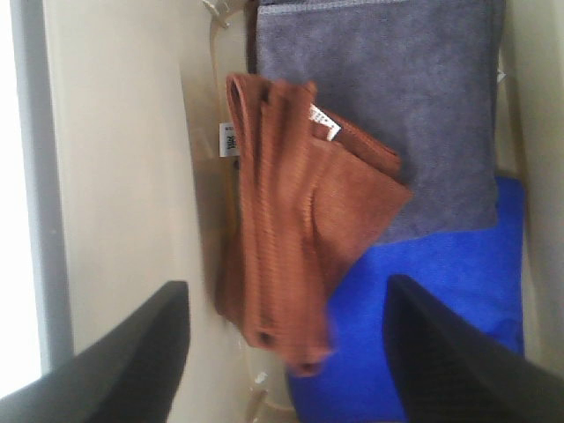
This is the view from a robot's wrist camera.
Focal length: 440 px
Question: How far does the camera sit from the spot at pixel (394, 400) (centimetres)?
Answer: Close to 32.1 centimetres.

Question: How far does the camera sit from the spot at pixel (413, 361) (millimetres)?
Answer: The spot at pixel (413, 361) sits about 99 millimetres away.

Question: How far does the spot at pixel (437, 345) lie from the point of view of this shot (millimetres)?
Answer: Looks like 88 millimetres.

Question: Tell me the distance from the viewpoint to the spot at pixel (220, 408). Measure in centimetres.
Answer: Estimated at 30.6 centimetres.

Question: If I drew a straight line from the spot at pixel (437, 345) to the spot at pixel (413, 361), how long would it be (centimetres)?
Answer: Around 1.4 centimetres.

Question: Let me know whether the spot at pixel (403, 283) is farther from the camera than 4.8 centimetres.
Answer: yes

